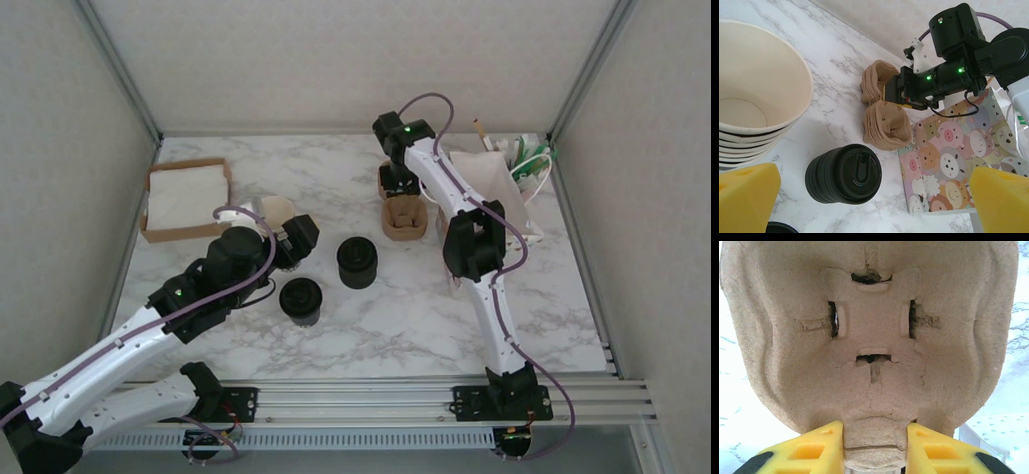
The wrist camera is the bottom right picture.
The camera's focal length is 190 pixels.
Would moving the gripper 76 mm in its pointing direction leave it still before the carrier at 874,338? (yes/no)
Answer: no
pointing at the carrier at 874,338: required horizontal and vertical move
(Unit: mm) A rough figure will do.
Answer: 1 to the left; 37 up
